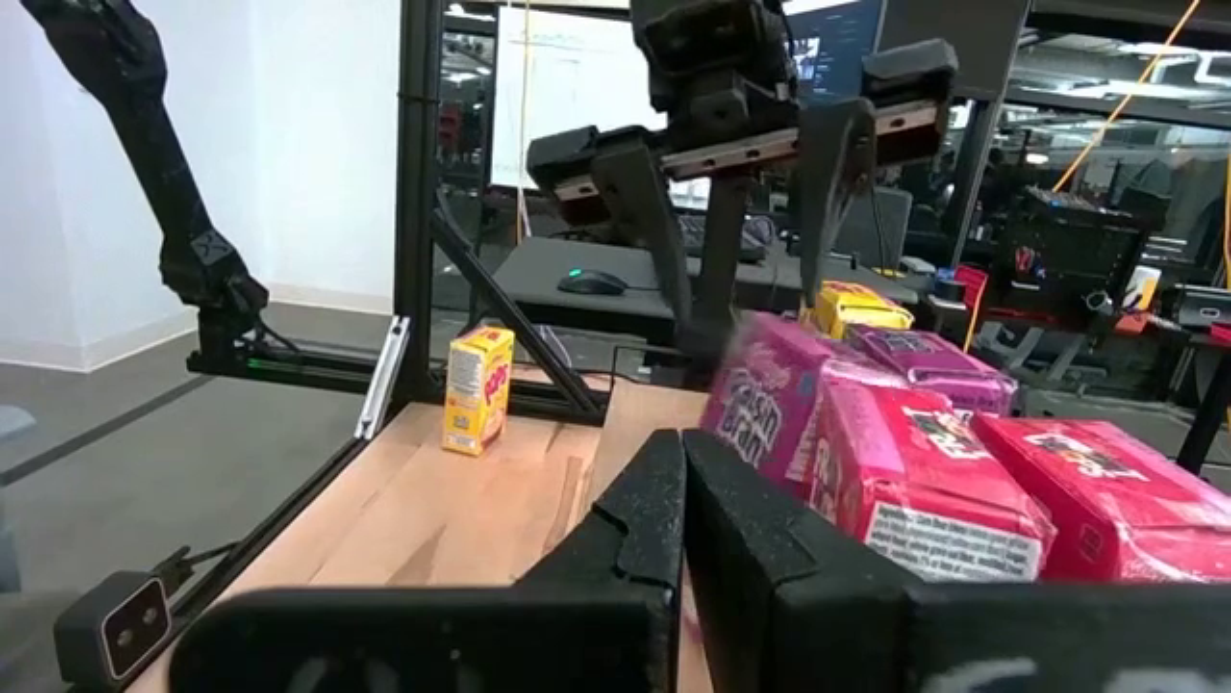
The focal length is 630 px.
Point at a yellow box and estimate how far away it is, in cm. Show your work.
Pixel: (481, 349)
Edges: (471, 452), (484, 328)
Apparent size = sqrt((484 - 471)^2 + (452 - 328)^2) = 125 px
True size: about 13.5 cm
Depth = focal length * true size / apparent size = 630 * 13.5 / 125 = 68.0 cm
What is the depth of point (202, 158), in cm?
304.5
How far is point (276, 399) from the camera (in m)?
2.768
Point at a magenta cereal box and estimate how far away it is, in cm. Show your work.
Pixel: (916, 355)
Edges: (869, 327), (1009, 409)
Apparent size = sqrt((1009 - 869)^2 + (409 - 327)^2) = 162 px
True size: about 6.8 cm
Depth = focal length * true size / apparent size = 630 * 6.8 / 162 = 26.4 cm
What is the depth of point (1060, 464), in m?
0.165
